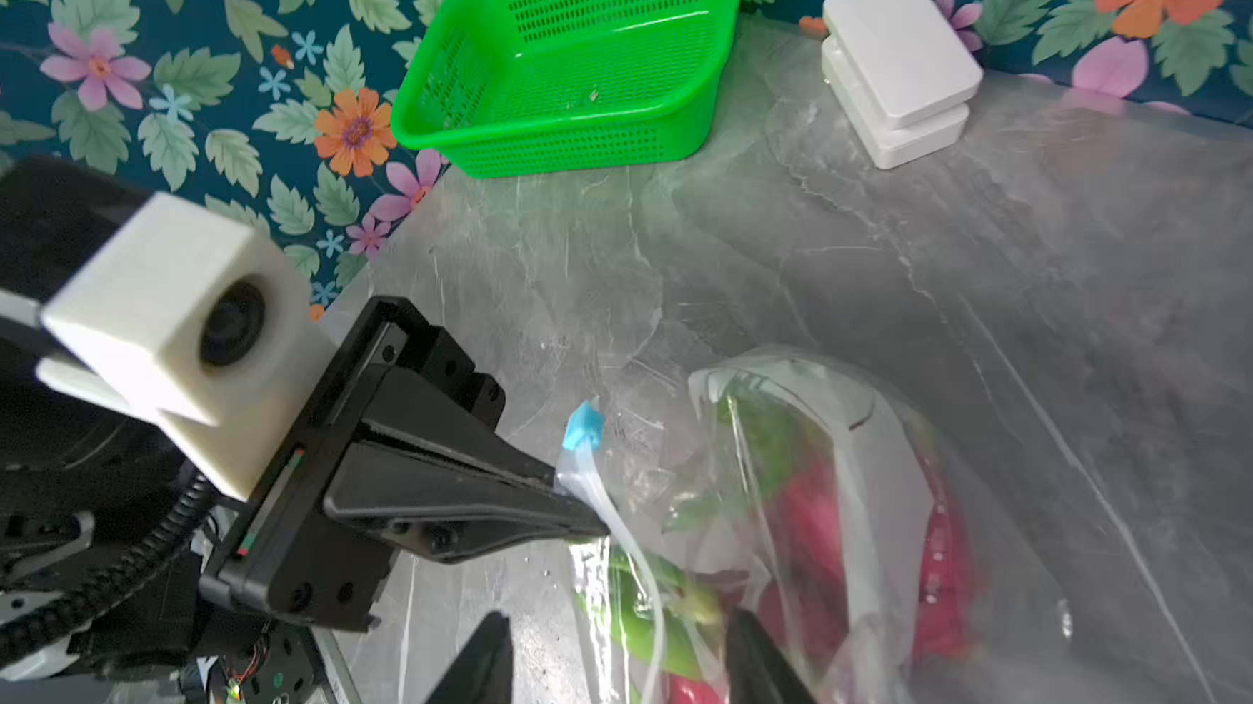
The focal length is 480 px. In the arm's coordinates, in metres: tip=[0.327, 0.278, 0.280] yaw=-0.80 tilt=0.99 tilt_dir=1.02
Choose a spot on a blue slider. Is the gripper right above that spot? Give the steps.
Blue slider: pixel (581, 423)
Where the gripper would land: (747, 637)
Offset right in the image ≈ -0.021 m
Offset up in the image ≈ 0.056 m
Image right, in the arm's axes = (cos(yaw), sin(yaw)) = (cos(-0.80), sin(-0.80)) = (0.697, -0.717)
Image up, in the arm's axes = (-sin(yaw), cos(yaw)) = (0.717, 0.697)
Move = offset right × image right + offset up × image up = -0.021 × (0.697, -0.717) + 0.056 × (0.717, 0.697) = (0.026, 0.054) m
Goal = tip + move = (0.327, 0.278) + (0.026, 0.054) = (0.353, 0.332) m
Distance to move = √(0.026² + 0.054²) = 0.060 m
Lined up (within 0.02 m)? 0.060 ≥ 0.02, so no
